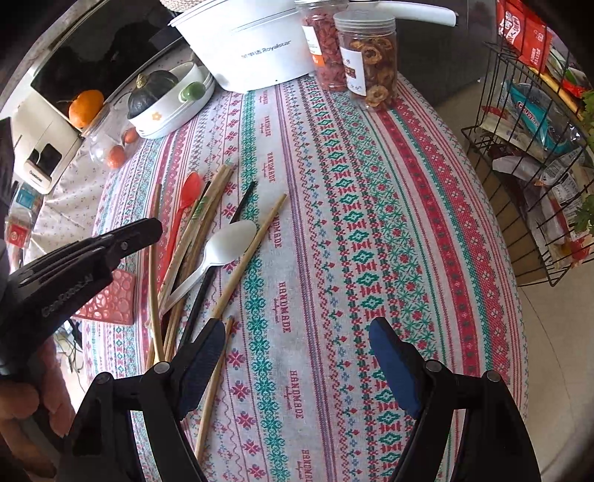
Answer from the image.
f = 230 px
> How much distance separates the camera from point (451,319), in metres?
Looks like 0.135 m.
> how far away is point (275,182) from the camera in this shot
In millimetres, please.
The depth is 213 mm.
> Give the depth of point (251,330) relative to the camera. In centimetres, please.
Roughly 17.8 cm from the viewpoint.
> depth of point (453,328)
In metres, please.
0.133 m or so.
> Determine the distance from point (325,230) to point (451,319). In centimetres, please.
It comes to 12.2 cm.
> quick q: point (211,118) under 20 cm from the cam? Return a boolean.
false
